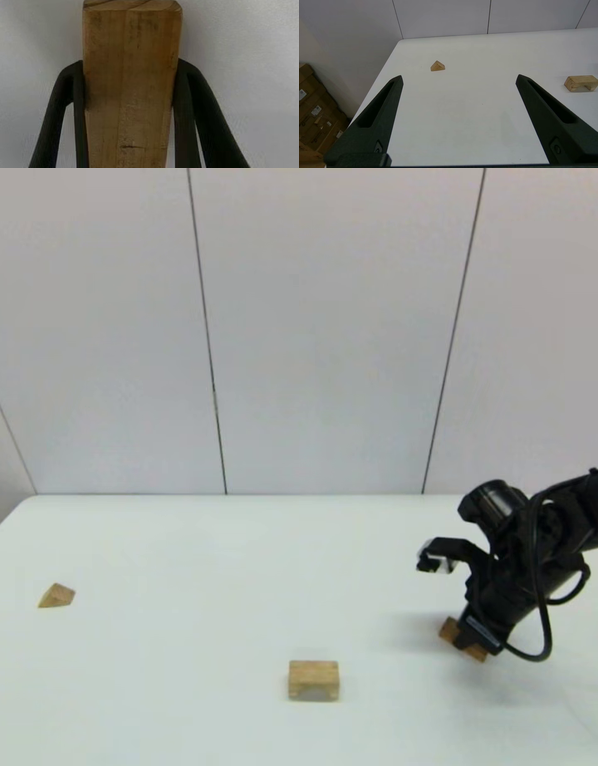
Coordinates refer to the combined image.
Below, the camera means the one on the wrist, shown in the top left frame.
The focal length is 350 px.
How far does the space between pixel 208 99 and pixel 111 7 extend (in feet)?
0.157

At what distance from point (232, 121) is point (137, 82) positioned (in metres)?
0.040

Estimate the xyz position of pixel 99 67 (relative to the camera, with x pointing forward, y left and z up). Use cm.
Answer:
(13.0, 1.9, 0.6)

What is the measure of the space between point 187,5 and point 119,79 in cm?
3.6

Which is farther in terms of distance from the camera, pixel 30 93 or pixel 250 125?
pixel 250 125

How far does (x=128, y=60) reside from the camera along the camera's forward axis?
0.130m

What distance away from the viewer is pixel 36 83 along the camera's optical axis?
4.79 inches

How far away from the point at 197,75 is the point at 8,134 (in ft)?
0.248

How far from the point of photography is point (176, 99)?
0.444ft

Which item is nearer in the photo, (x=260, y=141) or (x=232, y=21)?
(x=232, y=21)

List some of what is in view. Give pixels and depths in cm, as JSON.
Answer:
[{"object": "rectangular block", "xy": [131, 86], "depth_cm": 13.5}]

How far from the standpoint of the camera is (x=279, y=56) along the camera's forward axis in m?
0.135

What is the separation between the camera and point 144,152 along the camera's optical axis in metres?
0.149

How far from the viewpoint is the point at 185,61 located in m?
0.138

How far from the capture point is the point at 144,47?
5.07 inches

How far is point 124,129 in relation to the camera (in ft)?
0.469

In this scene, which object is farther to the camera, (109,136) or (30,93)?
(109,136)

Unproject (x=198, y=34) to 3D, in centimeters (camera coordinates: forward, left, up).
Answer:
(12.6, -1.6, 1.7)
